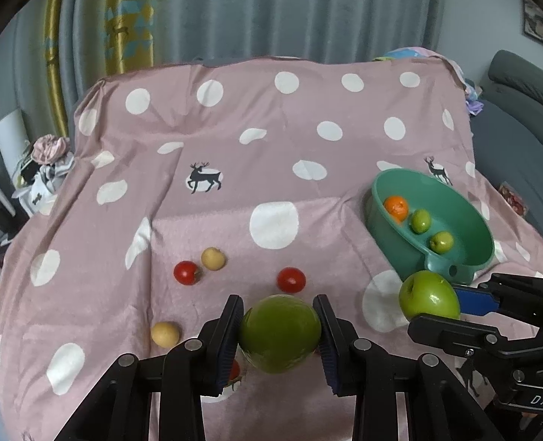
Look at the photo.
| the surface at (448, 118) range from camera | 0.498 meters |
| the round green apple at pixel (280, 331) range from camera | 0.080 meters |
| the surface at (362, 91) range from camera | 0.563 meters |
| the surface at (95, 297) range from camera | 0.216 meters |
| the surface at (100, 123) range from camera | 0.433 meters |
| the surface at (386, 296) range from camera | 0.220 meters |
